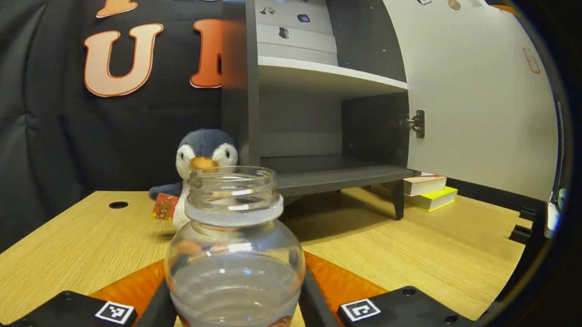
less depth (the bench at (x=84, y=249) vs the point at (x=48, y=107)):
The bench at (x=84, y=249)
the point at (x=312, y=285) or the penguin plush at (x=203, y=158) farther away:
The penguin plush at (x=203, y=158)
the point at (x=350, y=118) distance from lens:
24.1 in
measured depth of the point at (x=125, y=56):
19.8 in
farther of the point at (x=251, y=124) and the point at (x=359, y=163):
The point at (x=359, y=163)
